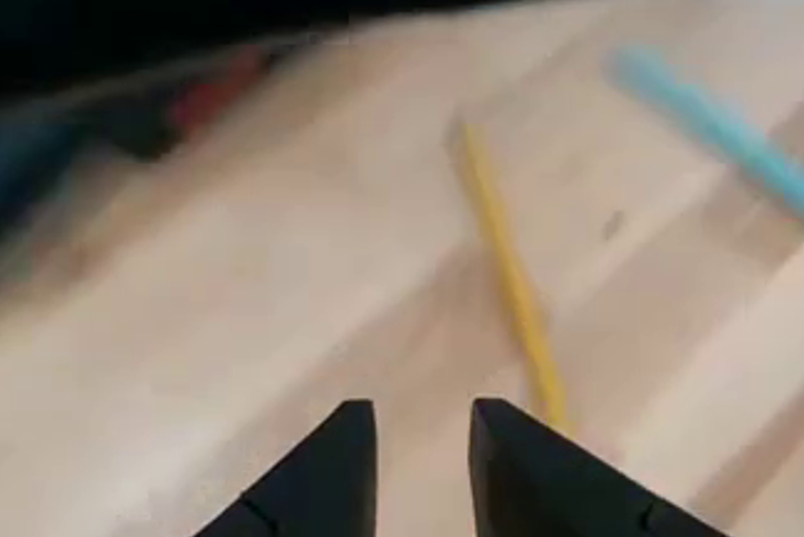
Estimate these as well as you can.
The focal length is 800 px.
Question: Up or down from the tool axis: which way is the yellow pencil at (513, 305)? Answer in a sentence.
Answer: In the gripper frame, pointing straight at the yellow pencil at (513, 305) requires the gripper to move down.

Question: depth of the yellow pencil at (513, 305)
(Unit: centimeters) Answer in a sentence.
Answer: The distance from the camera to the yellow pencil at (513, 305) is 30.3 cm.

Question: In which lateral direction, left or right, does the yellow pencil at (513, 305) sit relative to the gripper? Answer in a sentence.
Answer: To center on the yellow pencil at (513, 305), the arm must translate right.

